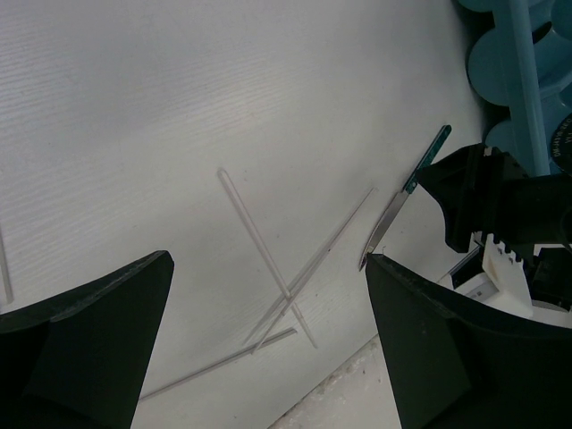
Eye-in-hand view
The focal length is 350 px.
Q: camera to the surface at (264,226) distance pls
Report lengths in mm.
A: 347
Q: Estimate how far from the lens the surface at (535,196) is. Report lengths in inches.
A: 10.8
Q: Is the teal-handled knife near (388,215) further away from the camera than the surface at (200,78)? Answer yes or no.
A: yes
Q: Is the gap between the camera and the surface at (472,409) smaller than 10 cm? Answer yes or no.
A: yes
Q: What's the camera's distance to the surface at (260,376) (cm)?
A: 36.7
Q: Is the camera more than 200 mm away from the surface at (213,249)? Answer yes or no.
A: yes
